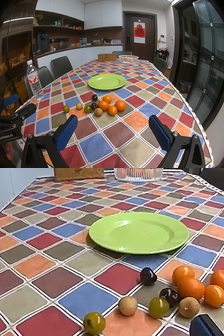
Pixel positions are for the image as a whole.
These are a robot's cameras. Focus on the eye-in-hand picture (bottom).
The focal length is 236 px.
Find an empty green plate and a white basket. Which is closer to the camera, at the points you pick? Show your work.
Empty green plate: at (138, 232), depth ≈ 53.8 cm
White basket: at (138, 169), depth ≈ 103.9 cm
Depths: 53.8 < 103.9
Answer: empty green plate
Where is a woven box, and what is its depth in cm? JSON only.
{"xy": [78, 169], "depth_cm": 114.3}
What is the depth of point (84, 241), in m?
0.52
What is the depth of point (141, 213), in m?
0.60
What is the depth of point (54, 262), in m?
0.45
